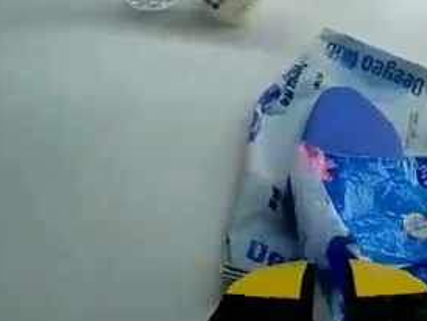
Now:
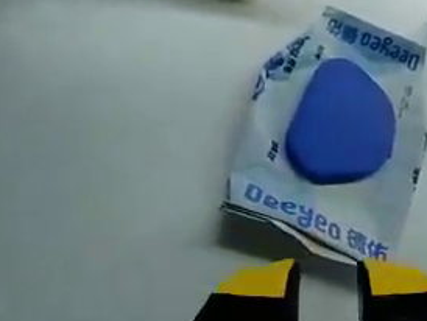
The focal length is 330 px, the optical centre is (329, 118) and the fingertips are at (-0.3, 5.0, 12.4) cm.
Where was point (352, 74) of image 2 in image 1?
[355, 102]
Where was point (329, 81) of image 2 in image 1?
[331, 113]
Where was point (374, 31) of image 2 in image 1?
[376, 55]
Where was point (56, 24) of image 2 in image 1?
[39, 55]
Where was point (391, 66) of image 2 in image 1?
[395, 91]
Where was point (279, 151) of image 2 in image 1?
[281, 199]
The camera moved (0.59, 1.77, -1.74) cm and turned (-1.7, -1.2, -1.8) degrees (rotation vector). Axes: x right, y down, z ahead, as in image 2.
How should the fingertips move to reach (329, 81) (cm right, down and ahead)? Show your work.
Match in image 1: (331, 113)
Lens distortion: small
Corrected for the turn = (331, 113) rotated by (1.7, 1.2, 1.8) degrees = (338, 103)
Shift in y = 103 − 81 = 22 px
Pixels from centre = 103 − 118 = -15 px
Depth = (focal length × move down − pixels from centre × move ahead) / shift = (330 × 1.77 − (-15) × (-1.74)) / 22 = (584.1 − 26.1) / 22 = 558 / 22 = 25.4 cm
Right of the camera = (x − centre x) × depth / focal length = (329 − 329) × 25.4 / 330 = 0.0 cm
Down from the camera = (y − centre y) × depth / focal length = (81 − 118) × 25.4 / 330 = -2.8 cm
From the fingertips = (right, down, depth) − fingertips = (0.0, -2.8, 25.4) − (-0.3, 5.0, 12.4) = (0.3, -7.8, 13.0) cm
Would the fingertips close on that exact spot? no
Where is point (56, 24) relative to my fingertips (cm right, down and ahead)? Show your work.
Match in image 1: (39, 55)
Lens distortion: too large to triangulate
Estimated depth ≈ 18.8 cm
Right of the camera ≈ -21.9 cm
Down from the camera ≈ -7.5 cm
From the fingertips = (right, down, depth) − fingertips = (-21.9, -7.5, 18.8) − (-0.3, 5.0, 12.4) = (-21.6, -12.5, 6.4) cm
Would the fingertips close on that exact spot? no
